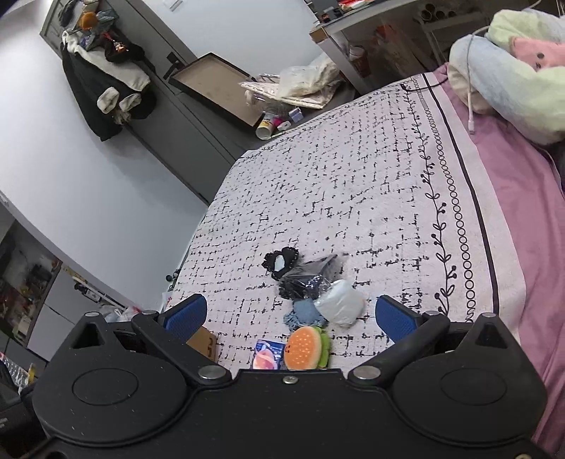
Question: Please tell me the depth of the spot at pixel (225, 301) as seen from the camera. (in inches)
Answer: Approximately 18.1 inches.

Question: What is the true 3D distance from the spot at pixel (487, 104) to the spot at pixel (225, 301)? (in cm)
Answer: Approximately 57.0 centimetres.

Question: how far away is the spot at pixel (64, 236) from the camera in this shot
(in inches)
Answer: Approximately 39.9 inches.

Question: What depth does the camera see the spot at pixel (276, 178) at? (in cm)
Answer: Approximately 62.6 centimetres.

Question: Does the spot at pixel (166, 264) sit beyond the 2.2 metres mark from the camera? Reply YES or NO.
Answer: NO.

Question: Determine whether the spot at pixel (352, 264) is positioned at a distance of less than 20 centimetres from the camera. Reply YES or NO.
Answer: NO.

